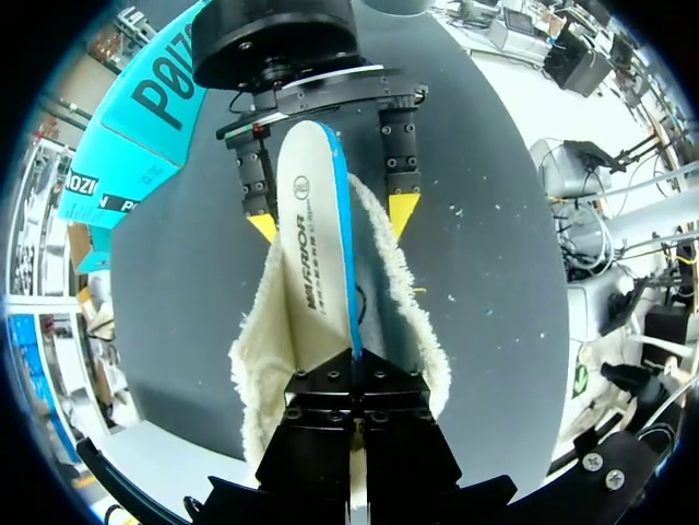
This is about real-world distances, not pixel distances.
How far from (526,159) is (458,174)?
8.6 centimetres

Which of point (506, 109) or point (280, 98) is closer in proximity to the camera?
point (280, 98)

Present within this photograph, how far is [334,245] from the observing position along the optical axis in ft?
0.335

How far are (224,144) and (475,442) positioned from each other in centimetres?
41.6

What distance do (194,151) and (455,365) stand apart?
0.379m

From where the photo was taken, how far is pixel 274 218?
5.70 inches

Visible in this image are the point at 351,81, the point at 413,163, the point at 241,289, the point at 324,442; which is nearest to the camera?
the point at 324,442

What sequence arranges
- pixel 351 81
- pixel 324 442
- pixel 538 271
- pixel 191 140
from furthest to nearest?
pixel 191 140, pixel 538 271, pixel 351 81, pixel 324 442

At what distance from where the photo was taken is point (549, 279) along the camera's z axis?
0.152 m

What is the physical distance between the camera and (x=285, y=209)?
112mm

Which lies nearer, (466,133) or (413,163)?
(413,163)

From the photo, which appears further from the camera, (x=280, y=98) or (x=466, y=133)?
(x=466, y=133)

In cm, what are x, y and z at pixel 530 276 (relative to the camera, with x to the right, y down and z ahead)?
(14.9, 0.7, 15.6)

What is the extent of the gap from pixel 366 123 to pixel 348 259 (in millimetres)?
157

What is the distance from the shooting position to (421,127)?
0.584ft

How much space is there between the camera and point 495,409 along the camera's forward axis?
0.496ft

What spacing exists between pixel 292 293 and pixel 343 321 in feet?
0.107

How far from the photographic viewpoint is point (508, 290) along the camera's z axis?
159mm

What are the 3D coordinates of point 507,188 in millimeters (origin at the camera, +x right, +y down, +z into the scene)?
(134, -70, 163)

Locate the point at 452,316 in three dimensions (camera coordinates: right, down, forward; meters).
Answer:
(0.075, 0.037, 0.165)

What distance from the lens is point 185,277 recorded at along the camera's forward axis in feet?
0.684

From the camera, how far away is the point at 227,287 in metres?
0.198

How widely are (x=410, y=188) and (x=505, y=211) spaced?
102 millimetres
